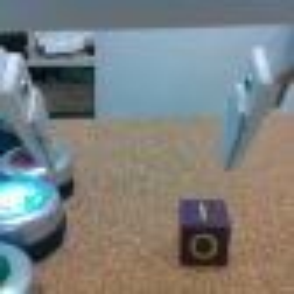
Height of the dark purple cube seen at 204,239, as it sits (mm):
35
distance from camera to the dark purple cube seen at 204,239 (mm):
261
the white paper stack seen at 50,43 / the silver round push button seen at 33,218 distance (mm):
1349
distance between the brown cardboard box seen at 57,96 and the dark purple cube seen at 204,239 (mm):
1354
